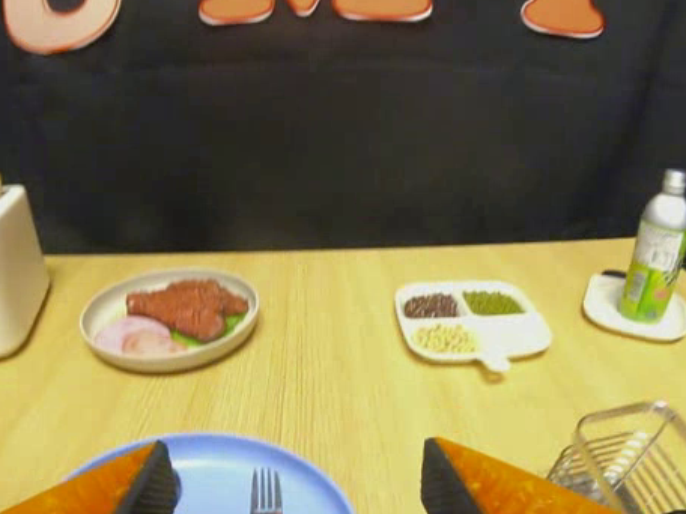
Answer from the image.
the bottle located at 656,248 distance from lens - 44.7 centimetres
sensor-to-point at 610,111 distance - 71.3 centimetres
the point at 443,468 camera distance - 12.9 centimetres
